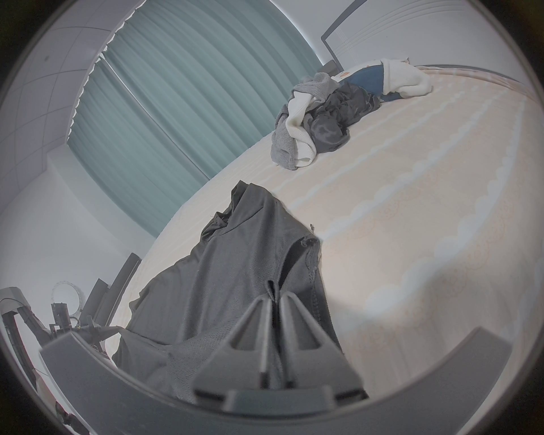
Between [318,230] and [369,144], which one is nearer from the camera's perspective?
[318,230]

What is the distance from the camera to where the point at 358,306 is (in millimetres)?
79

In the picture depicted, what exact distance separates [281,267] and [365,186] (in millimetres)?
124

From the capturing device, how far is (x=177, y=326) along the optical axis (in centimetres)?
14.8

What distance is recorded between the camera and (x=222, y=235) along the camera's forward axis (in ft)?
0.842

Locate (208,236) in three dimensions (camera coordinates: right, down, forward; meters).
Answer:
(-0.131, 0.037, 0.289)

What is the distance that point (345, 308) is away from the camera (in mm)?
84

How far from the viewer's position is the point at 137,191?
1.696 m

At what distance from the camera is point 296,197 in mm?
213

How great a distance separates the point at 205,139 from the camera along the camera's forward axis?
138.3 centimetres

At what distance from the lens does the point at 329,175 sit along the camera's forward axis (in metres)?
0.200

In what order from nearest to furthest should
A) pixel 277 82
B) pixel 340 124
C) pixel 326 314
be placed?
pixel 326 314
pixel 340 124
pixel 277 82

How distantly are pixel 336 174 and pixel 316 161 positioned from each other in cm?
7.7

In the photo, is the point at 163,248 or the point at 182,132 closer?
the point at 163,248

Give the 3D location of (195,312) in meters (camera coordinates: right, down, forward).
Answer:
(-0.099, 0.122, 0.157)

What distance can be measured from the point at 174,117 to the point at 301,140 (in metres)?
1.735

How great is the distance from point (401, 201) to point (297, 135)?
218mm

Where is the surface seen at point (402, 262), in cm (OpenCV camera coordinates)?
(8.9, 3.1, 7.7)

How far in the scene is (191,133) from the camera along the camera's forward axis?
1.332 metres

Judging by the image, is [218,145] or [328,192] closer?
[328,192]

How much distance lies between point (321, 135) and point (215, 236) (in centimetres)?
27.2

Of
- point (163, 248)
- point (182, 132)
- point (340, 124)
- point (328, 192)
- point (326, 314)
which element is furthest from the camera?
point (182, 132)

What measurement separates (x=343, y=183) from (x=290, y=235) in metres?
0.098
